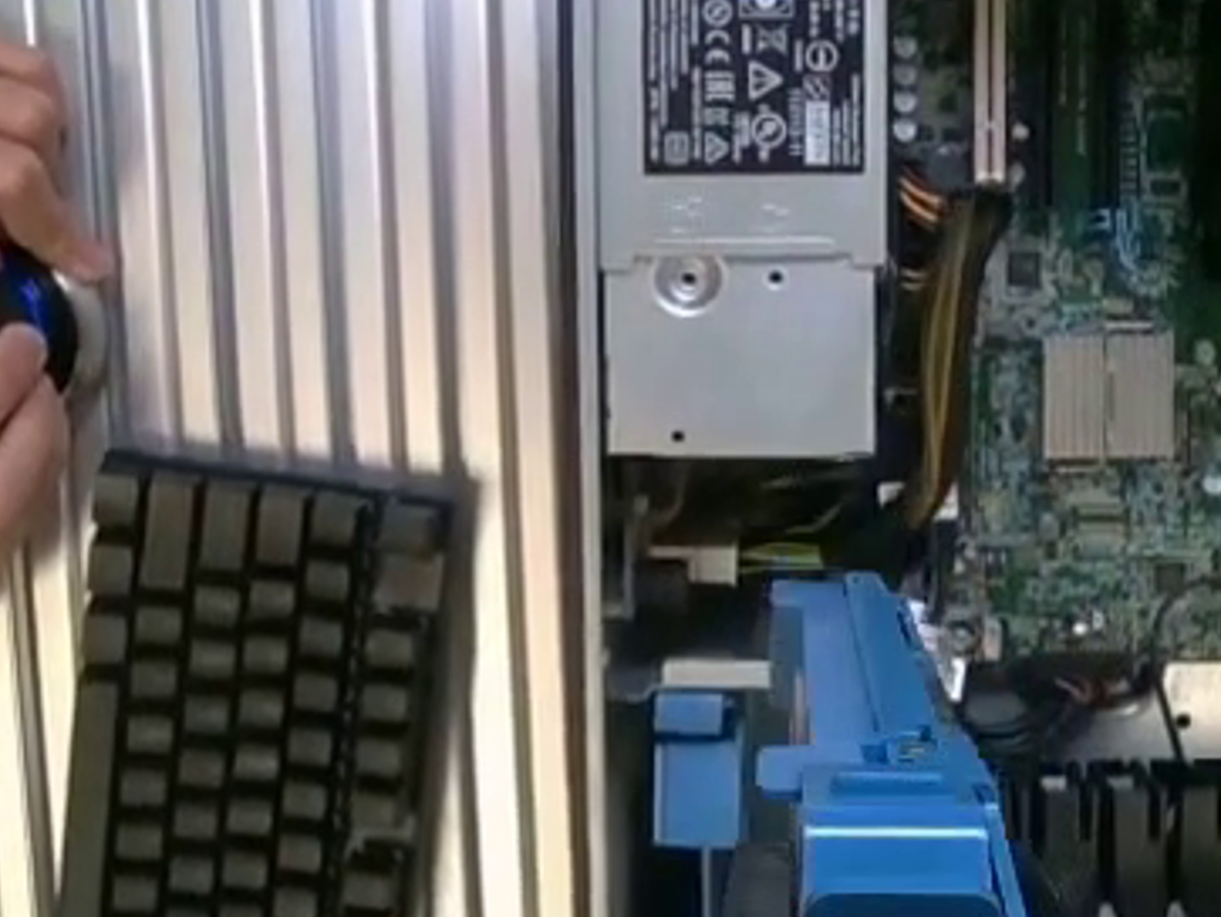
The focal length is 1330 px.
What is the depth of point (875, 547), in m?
0.39
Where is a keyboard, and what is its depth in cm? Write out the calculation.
Location: (254, 804)
Opposite edges: (72, 823), (408, 856)
Span in pixels = sqrt((408 - 72)^2 + (856 - 823)^2) = 338 px
Real span: about 11.6 cm
Distance = focal length * real span / span in pixels = 1330 * 11.6 / 338 = 45.6 cm
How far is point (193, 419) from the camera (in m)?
0.48
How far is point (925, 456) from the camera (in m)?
0.38
